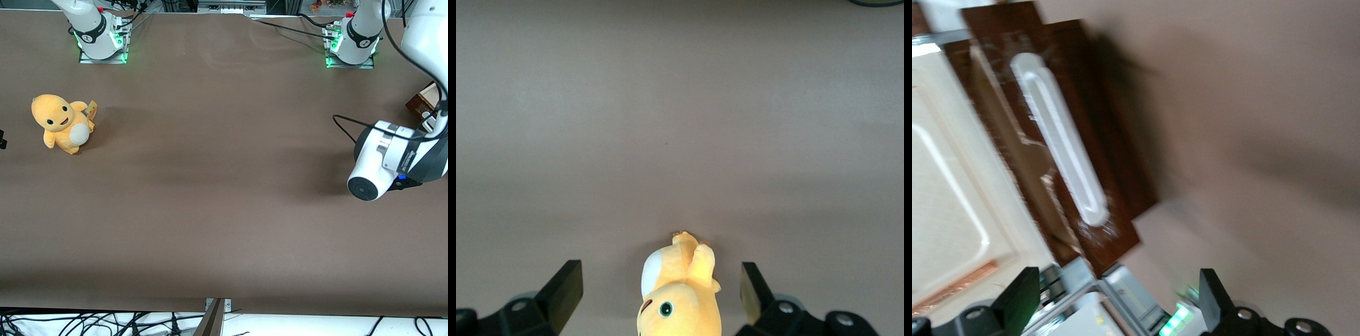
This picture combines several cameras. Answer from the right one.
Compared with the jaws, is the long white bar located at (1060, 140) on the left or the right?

Left

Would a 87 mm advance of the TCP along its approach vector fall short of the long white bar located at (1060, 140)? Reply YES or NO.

YES

